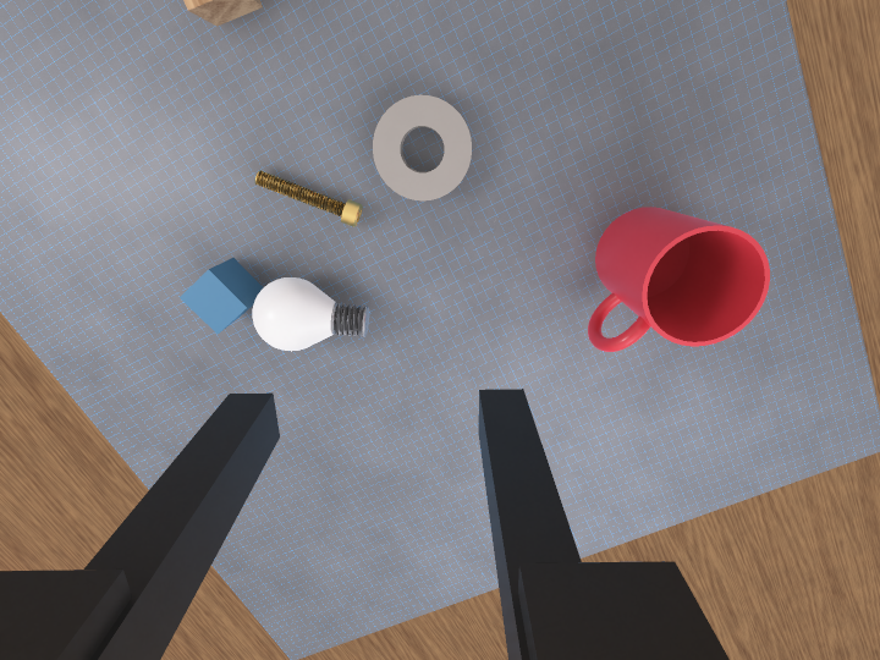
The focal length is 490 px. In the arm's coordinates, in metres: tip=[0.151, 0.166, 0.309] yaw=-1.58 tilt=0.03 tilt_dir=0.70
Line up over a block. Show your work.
Block: pixel (223, 295)
Going straight down, the gripper lands at: (426, 236)
Gap right in the picture ≈ -0.151 m
Gap up in the picture ≈ -0.033 m
Picture right, in the arm's axes = (cos(yaw), sin(yaw)) = (cos(-1.58), sin(-1.58)) = (-0.009, -1.000)
Picture up, in the arm's axes = (-sin(yaw), cos(yaw)) = (1.000, -0.009)
Move = gap right × picture right + gap up × picture up = -0.151 × (-0.009, -1.000) + (-0.033) × (1.000, -0.009) = (-0.032, 0.151) m
Target = tip + move = (0.151, 0.166) + (-0.032, 0.151) = (0.119, 0.317) m
Length of the move = √((-0.032)² + 0.151²) = 0.154 m
Lined up before the move (within 0.02 m)? 0.154 ≥ 0.02, so no
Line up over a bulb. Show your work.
Bulb: pixel (303, 315)
Going straight down, the gripper lands at: (426, 236)
Gap right in the picture ≈ -0.090 m
Gap up in the picture ≈ -0.048 m
Picture right, in the arm's axes = (cos(yaw), sin(yaw)) = (cos(-1.58), sin(-1.58)) = (-0.009, -1.000)
Picture up, in the arm's axes = (-sin(yaw), cos(yaw)) = (1.000, -0.009)
Move = gap right × picture right + gap up × picture up = -0.090 × (-0.009, -1.000) + (-0.048) × (1.000, -0.009) = (-0.047, 0.090) m
Target = tip + move = (0.151, 0.166) + (-0.047, 0.090) = (0.104, 0.256) m
Length of the move = √((-0.047)² + 0.090²) = 0.102 m
Lined up before the move (within 0.02 m)? 0.102 ≥ 0.02, so no
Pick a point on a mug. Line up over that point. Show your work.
Mug: pixel (683, 282)
Going straight down, the gripper lands at: (426, 236)
Gap right in the picture ≈ 0.203 m
Gap up in the picture ≈ -0.037 m
Picture right, in the arm's axes = (cos(yaw), sin(yaw)) = (cos(-1.58), sin(-1.58)) = (-0.009, -1.000)
Picture up, in the arm's axes = (-sin(yaw), cos(yaw)) = (1.000, -0.009)
Move = gap right × picture right + gap up × picture up = 0.203 × (-0.009, -1.000) + (-0.037) × (1.000, -0.009) = (-0.039, -0.203) m
Target = tip + move = (0.151, 0.166) + (-0.039, -0.203) = (0.112, -0.037) m
Length of the move = √((-0.039)² + (-0.203)²) = 0.207 m
Lined up before the move (within 0.02 m)? 0.207 ≥ 0.02, so no
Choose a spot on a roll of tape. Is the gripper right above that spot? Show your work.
Roll of tape: pixel (395, 139)
Going straight down, the gripper lands at: (426, 236)
Gap right in the picture ≈ -0.019 m
Gap up in the picture ≈ 0.073 m
Picture right, in the arm's axes = (cos(yaw), sin(yaw)) = (cos(-1.58), sin(-1.58)) = (-0.009, -1.000)
Picture up, in the arm's axes = (-sin(yaw), cos(yaw)) = (1.000, -0.009)
Move = gap right × picture right + gap up × picture up = -0.019 × (-0.009, -1.000) + 0.073 × (1.000, -0.009) = (0.073, 0.018) m
Target = tip + move = (0.151, 0.166) + (0.073, 0.018) = (0.224, 0.184) m
Length of the move = √(0.073² + 0.018²) = 0.075 m
Lined up (within 0.02 m)? 0.075 ≥ 0.02, so no
